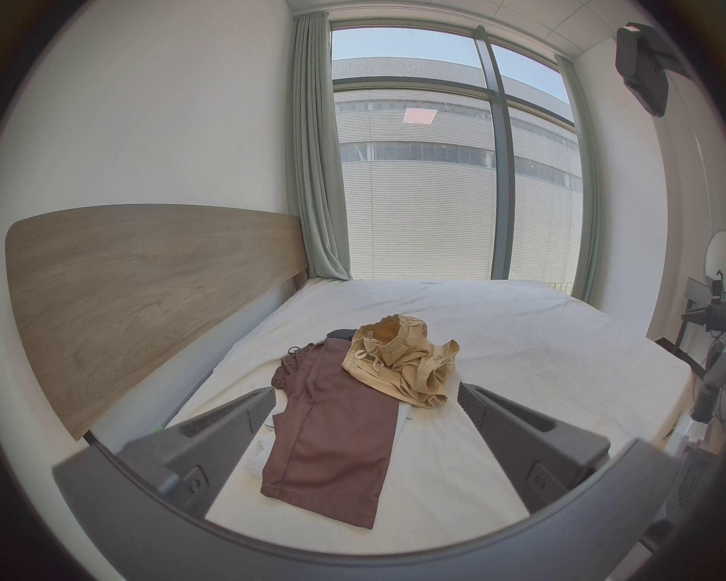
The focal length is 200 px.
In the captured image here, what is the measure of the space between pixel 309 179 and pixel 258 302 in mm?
898

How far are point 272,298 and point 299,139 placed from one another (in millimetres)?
1099

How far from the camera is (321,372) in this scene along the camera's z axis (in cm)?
42.7

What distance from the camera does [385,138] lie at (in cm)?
126.9

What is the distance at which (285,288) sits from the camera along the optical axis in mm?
1147

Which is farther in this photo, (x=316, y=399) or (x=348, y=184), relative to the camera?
(x=348, y=184)

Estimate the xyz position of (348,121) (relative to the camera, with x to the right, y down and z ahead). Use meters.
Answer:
(-0.110, -1.332, 1.232)

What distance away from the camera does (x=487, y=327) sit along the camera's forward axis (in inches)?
27.69

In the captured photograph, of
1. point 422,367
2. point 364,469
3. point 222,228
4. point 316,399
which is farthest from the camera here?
point 222,228

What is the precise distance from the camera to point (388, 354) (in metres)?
0.468

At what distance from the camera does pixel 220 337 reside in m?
0.592

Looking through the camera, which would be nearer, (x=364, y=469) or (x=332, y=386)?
(x=364, y=469)

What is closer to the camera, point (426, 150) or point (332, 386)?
point (332, 386)

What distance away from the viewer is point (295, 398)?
14.33 inches

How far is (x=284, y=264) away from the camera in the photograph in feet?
3.600

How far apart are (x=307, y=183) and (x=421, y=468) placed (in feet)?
4.821

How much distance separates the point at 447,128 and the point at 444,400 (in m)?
1.840

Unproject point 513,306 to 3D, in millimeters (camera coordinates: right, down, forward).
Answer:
(805, 82, 881)

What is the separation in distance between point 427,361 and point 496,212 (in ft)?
5.329

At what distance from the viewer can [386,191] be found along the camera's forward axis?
1.391m

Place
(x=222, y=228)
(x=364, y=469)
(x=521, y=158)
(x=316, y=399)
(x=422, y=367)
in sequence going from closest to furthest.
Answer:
(x=364, y=469), (x=316, y=399), (x=422, y=367), (x=222, y=228), (x=521, y=158)

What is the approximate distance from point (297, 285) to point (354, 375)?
1.031 meters

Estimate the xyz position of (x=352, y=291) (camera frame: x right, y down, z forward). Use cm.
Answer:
(-6.0, -0.1, 118.0)
